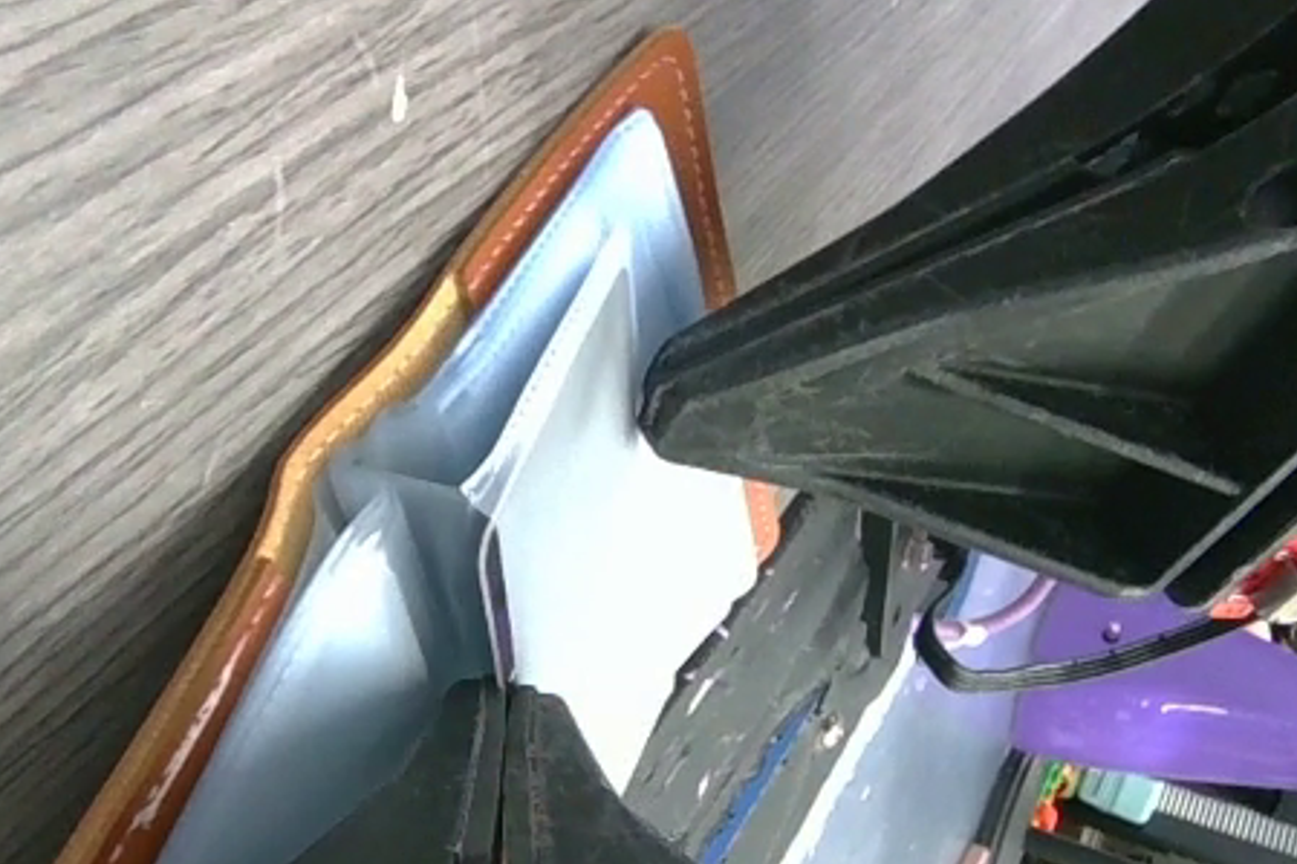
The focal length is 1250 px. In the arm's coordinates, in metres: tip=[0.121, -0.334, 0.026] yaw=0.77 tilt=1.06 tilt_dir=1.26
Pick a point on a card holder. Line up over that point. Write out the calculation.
Card holder: at (593, 521)
Going straight down, the gripper lands at: (391, 673)
Offset right in the image ~ 0.031 m
Offset up in the image ~ 0.012 m
Image right, in the arm's axes = (cos(yaw), sin(yaw)) = (cos(0.77), sin(0.77)) = (0.718, 0.696)
Image up, in the arm's axes = (-sin(yaw), cos(yaw)) = (-0.696, 0.718)
Move = offset right * image right + offset up * image up = 0.031 * (0.718, 0.696) + 0.012 * (-0.696, 0.718) = (0.014, 0.030) m
Target = tip + move = (0.121, -0.334) + (0.014, 0.030) = (0.135, -0.304) m
Length of the move = sqrt(0.014**2 + 0.030**2) = 0.033 m
Lined up before moving (within 0.02 m)? 0.033 >= 0.02, so no
